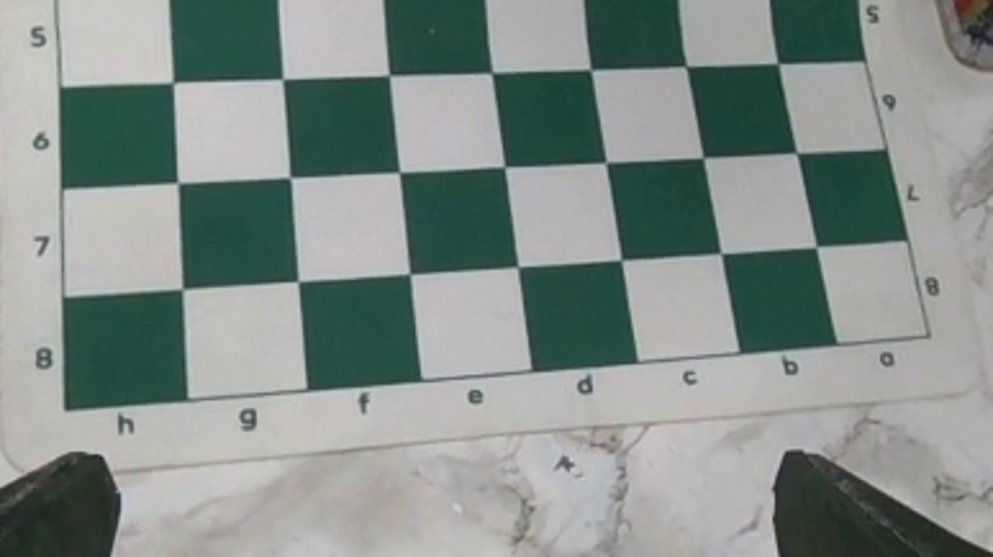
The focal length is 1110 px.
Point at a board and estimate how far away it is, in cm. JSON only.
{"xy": [465, 155], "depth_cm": 38.9}
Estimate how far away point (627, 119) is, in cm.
40.4
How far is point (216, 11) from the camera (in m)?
0.39
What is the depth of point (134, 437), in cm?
34.4
